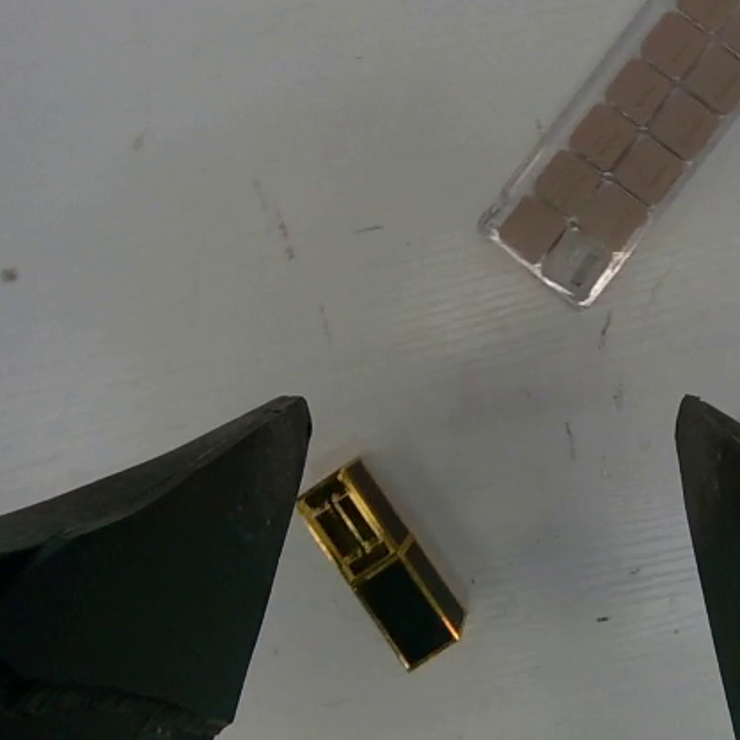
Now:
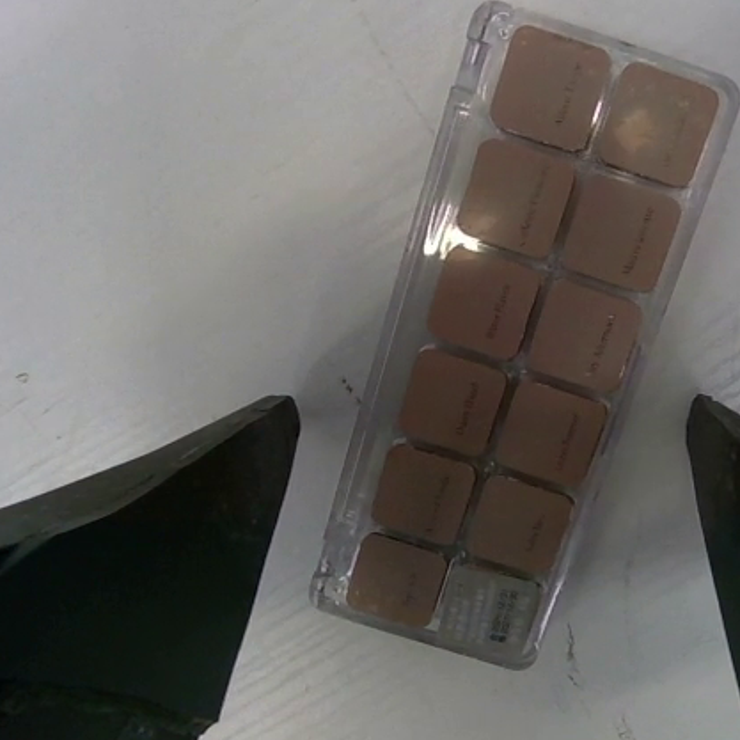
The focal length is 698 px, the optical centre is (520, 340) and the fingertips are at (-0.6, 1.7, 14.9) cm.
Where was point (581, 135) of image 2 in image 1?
[716, 25]
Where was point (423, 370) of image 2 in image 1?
[594, 113]
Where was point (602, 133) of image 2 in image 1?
[726, 28]
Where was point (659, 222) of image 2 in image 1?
out of view
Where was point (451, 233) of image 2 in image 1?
[635, 50]
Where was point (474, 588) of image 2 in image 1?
[574, 247]
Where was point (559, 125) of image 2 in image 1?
[707, 17]
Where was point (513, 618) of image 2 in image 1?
[589, 272]
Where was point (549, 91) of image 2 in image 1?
out of view
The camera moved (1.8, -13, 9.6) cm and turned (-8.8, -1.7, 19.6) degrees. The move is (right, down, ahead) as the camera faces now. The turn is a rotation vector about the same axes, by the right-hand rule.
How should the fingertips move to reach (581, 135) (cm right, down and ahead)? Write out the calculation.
In image 1: (716, 25)
Lens distortion: small
Without the rotation = (716, 25) rotated by (8.8, 1.7, -19.6) degrees = (609, -174)
Parallax in y = -174 - 135 = -309 px
Pixels from centre = -174 - 340 = -514 px
Depth = (focal length · move down - pixels from centre · move ahead) / parallax = (698 · (-13) - (-514) · 9.6) / (-309) = (-9074 - (-4934.4)) / (-309) = -4139.6 / (-309) = 13.4 cm
Right of the camera = (x - centre x) · depth / focal length = (581 - 520) · 13.4 / 698 = 1.2 cm
Down from the camera = (y - centre y) · depth / focal length = (135 - 340) · 13.4 / 698 = -3.9 cm
From the fingertips = (right, down, depth) - fingertips = (1.2, -3.9, 13.4) - (-0.6, 1.7, 14.9) = (1.8, -5.6, -1.5) cm
Between the fingers? no
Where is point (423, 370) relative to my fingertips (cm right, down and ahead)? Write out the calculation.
In image 1: (594, 113)
Lens distortion: small
Without the rotation = (594, 113) rotated by (8.8, 1.7, -19.6) degrees = (515, -28)
Parallax in y = -28 - 370 = -398 px
Pixels from centre = -28 - 340 = -368 px
Depth = (focal length · move down - pixels from centre · move ahead) / parallax = (698 · (-13) - (-368) · 9.6) / (-398) = (-9074 - (-3532.8)) / (-398) = -5541.2 / (-398) = 13.9 cm
Right of the camera = (x - centre x) · depth / focal length = (423 - 520) · 13.9 / 698 = -1.9 cm
Down from the camera = (y - centre y) · depth / focal length = (370 - 340) · 13.9 / 698 = 0.6 cm
From the fingertips = (right, down, depth) - fingertips = (-1.9, 0.6, 13.9) - (-0.6, 1.7, 14.9) = (-1.3, -1.1, -1.0) cm
Between the fingers? maybe
